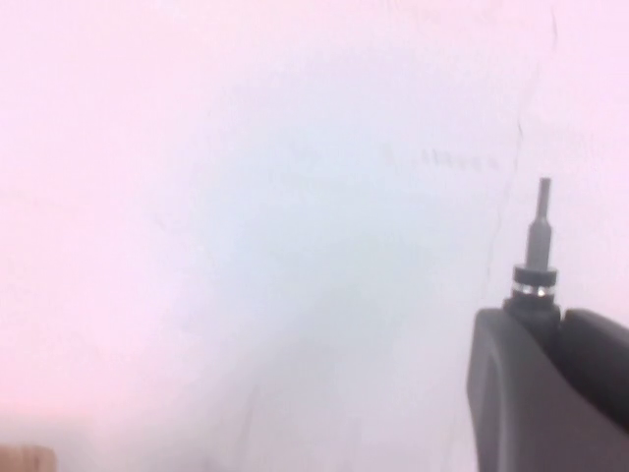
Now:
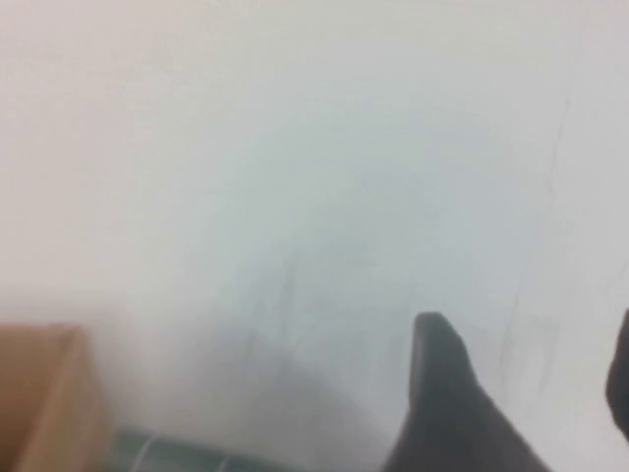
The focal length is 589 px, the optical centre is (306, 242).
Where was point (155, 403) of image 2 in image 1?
out of view
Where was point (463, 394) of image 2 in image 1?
on the gripper
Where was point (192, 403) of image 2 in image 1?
out of view
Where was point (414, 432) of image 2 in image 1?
on the gripper
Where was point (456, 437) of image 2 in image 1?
on the gripper
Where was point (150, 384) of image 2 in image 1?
out of view
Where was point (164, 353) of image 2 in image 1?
out of view
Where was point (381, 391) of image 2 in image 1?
out of view
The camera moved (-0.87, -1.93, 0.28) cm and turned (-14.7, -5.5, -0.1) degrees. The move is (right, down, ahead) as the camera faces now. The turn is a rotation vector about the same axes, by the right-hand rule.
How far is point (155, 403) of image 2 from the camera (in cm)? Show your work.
Same point in image 1: out of view, so can't triangulate
Depth ≈ 42.7 cm
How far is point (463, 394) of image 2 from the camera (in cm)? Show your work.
Same point in image 1: it moves with the camera, so can't triangulate
Depth ≈ 8.4 cm
